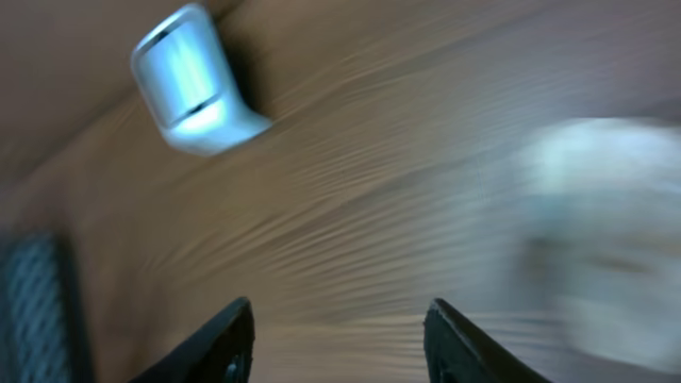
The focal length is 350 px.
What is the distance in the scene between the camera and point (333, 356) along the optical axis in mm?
340

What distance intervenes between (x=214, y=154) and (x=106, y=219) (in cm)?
30.0

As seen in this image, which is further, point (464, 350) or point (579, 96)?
point (579, 96)

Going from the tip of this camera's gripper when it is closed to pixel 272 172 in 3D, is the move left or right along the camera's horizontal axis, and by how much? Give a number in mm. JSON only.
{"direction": "left", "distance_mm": 71}

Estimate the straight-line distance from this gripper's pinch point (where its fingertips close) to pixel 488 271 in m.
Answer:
0.206

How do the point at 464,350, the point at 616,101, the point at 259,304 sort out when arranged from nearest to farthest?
1. the point at 464,350
2. the point at 616,101
3. the point at 259,304

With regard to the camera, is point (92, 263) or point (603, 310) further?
point (92, 263)

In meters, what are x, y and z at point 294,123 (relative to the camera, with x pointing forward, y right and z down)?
(0.364, -0.046, -0.070)

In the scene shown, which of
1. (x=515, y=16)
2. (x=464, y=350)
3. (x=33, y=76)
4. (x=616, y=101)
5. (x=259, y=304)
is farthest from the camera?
(x=33, y=76)

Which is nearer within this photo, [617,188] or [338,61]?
[617,188]

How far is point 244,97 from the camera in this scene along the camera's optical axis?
15.88 inches

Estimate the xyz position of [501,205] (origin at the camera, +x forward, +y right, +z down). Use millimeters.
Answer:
(258, 123, 12)

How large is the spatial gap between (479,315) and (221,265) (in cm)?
30.0

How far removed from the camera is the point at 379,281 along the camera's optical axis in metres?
0.313

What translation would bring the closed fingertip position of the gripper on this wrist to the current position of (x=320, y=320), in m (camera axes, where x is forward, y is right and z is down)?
(0.253, -0.017, 0.097)

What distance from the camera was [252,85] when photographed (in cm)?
39.5

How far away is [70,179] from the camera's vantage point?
66.3 centimetres

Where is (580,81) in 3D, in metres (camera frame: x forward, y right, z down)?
(0.231, 0.164, -0.073)

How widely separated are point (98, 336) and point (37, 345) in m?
0.081

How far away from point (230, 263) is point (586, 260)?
35.5 cm

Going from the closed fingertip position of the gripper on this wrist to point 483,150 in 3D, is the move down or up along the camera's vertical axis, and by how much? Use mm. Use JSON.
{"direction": "up", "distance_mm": 65}

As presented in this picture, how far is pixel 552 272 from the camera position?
9.48 inches

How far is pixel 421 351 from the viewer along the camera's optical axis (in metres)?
0.292

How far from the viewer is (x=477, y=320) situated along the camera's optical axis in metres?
0.268

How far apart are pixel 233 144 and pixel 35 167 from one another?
2.144ft

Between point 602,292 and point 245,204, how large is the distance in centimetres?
33.8

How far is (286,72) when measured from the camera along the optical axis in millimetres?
369
